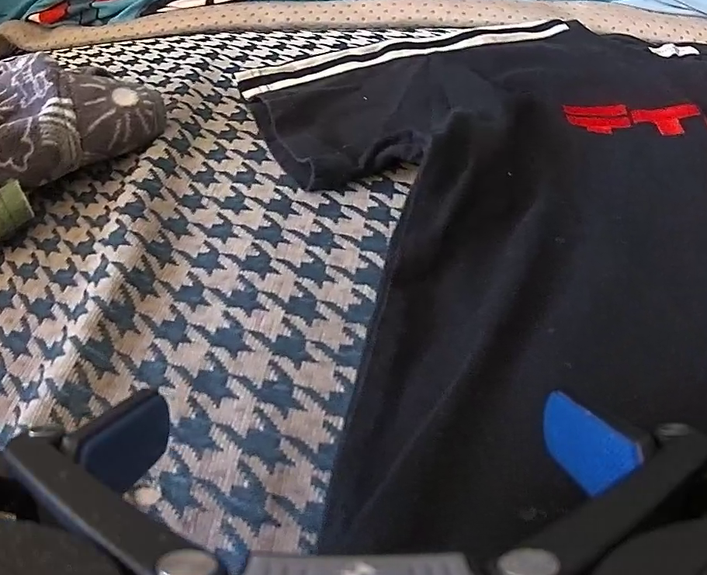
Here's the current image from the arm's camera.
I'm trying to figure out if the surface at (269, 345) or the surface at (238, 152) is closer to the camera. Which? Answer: the surface at (269, 345)
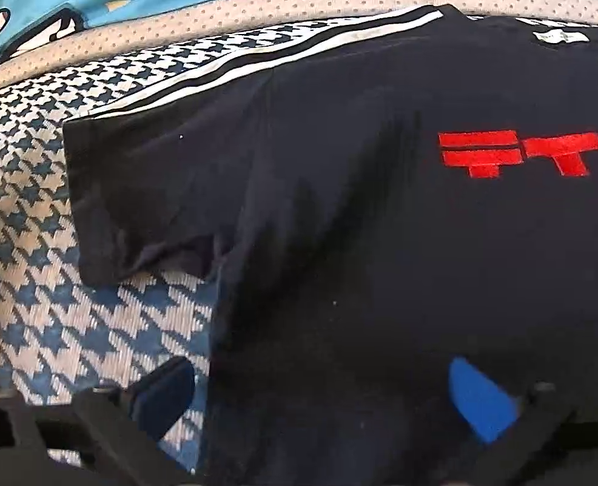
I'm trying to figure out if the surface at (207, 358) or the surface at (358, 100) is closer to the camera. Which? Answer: the surface at (207, 358)
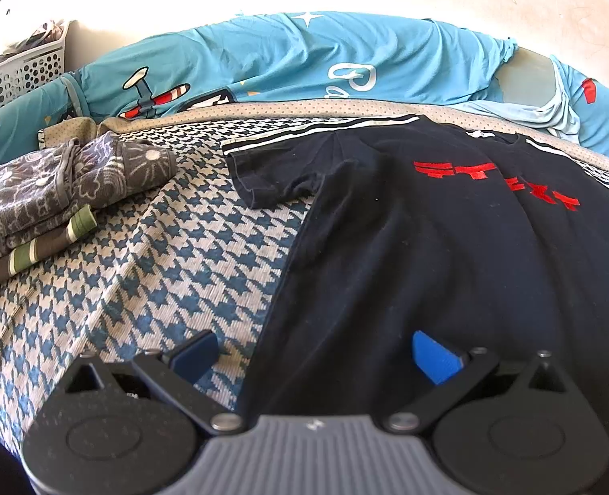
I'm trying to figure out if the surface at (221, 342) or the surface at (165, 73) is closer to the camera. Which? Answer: the surface at (221, 342)
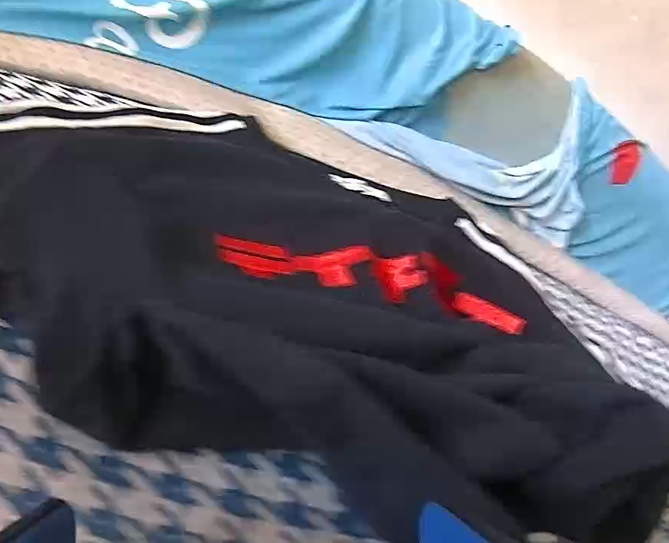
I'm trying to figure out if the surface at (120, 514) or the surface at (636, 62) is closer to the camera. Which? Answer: the surface at (120, 514)
